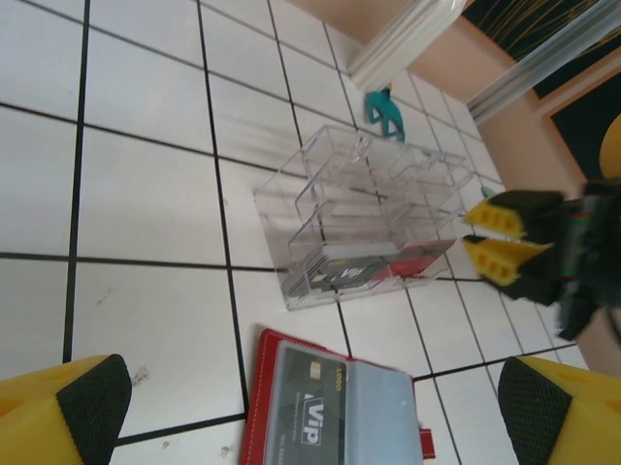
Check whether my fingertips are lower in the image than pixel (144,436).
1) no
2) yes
1
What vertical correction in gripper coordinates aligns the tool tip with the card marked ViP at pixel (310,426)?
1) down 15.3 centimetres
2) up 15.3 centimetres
1
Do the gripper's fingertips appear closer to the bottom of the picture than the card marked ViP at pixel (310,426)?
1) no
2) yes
1
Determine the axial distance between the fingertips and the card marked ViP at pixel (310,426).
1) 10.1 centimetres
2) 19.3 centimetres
1
